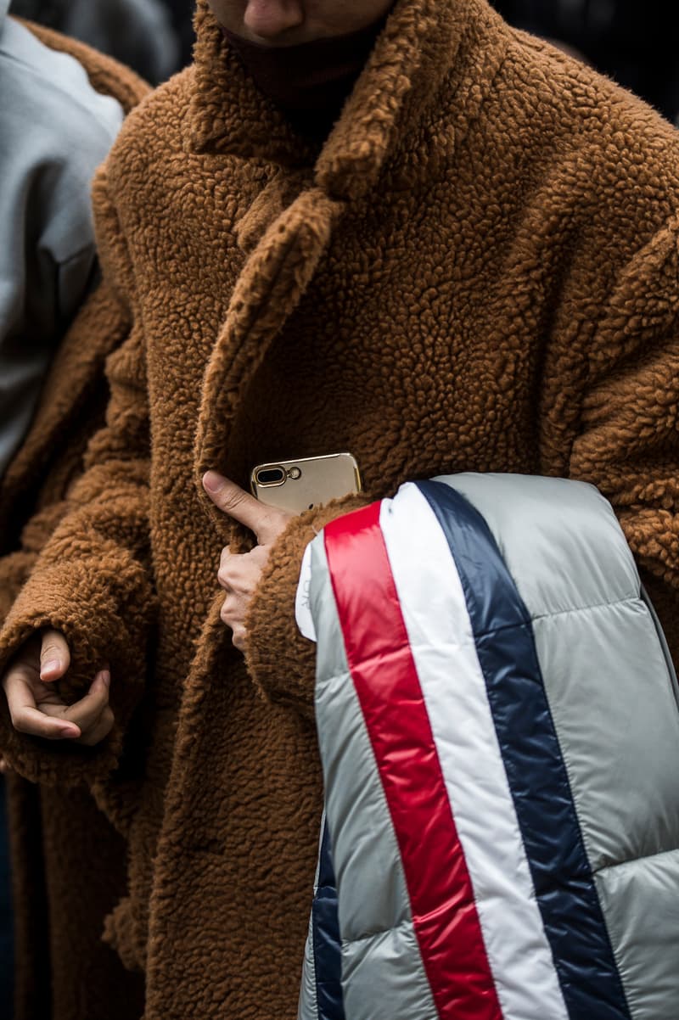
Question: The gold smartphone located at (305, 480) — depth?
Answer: 113.7 centimeters.

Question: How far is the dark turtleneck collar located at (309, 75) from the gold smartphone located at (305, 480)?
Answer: It's about 28.9 centimeters.

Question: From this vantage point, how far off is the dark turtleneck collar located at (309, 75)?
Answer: It's 102.5 centimeters away.

